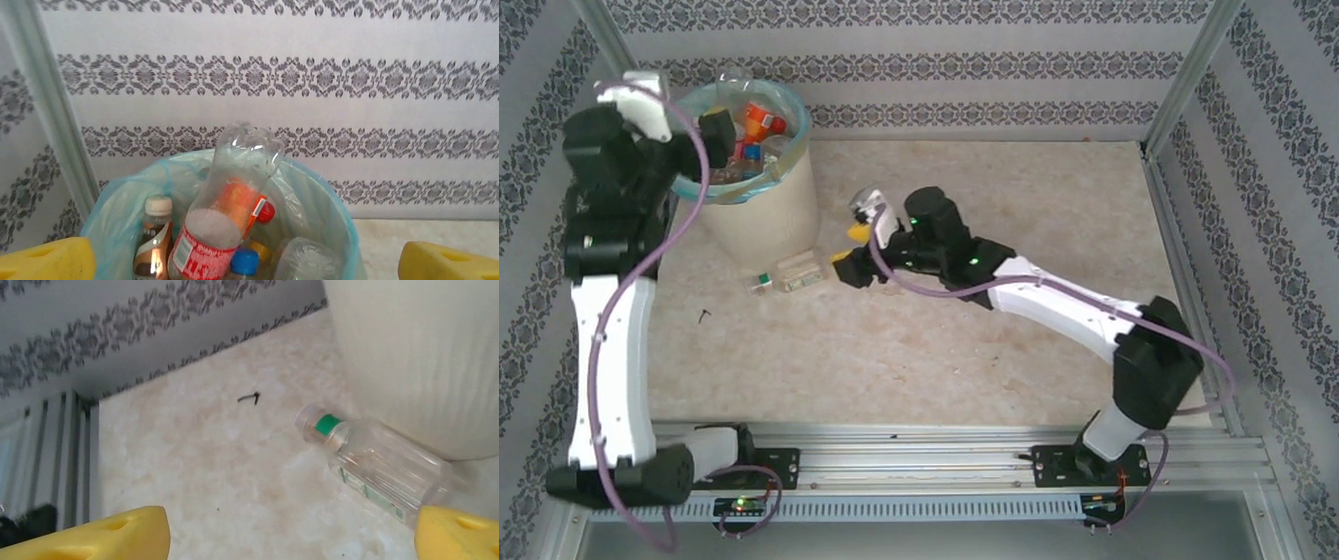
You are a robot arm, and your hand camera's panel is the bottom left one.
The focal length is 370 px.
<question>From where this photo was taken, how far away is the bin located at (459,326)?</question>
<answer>That's 23.9cm.</answer>
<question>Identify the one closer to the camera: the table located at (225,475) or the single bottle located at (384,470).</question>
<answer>The single bottle.</answer>
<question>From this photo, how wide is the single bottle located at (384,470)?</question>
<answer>That'd be about 6.6cm.</answer>
